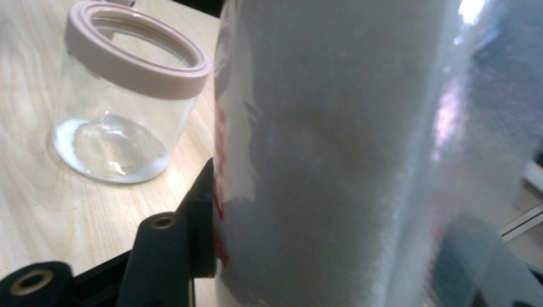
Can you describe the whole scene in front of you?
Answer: A shiny, see-through package with pale grey or white contents fills the middle of the view, very close to the camera. Behind it on the left, a clear container with a pale pink rim stands on a light wood-grain surface. Dark gripper parts show along the bottom, and the right side is dim and blurry.
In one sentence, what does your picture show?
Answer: It shows a close-up of a shiny, pale package in front of a light wooden surface with a clear, pink-rimmed container on it.
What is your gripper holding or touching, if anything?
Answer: I appear to be holding a shiny, pale package in plastic wrapping.
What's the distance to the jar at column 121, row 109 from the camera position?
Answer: About 15.5 cm.
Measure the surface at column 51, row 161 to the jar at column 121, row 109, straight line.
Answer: That's roughly 7.0 cm.
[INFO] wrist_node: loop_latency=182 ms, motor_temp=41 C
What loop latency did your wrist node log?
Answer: The logged loop latency was 182 ms.
